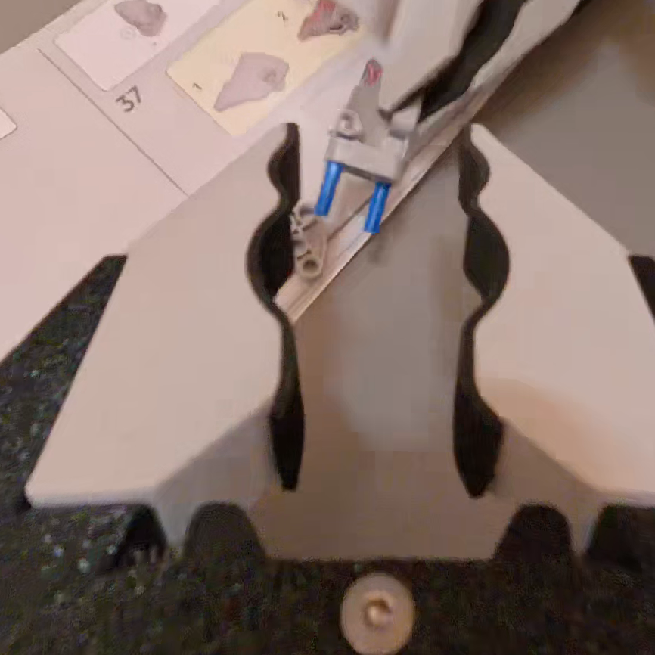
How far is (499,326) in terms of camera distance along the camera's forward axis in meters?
0.082

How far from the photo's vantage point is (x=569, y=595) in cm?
5.6

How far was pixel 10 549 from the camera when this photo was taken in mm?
67

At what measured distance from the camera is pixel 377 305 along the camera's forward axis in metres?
0.211

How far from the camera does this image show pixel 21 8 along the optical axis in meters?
0.204

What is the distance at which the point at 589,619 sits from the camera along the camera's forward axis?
0.054m

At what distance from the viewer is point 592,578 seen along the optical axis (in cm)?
5.7

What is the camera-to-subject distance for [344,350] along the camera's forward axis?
0.674ft

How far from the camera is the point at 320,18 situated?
0.218 meters
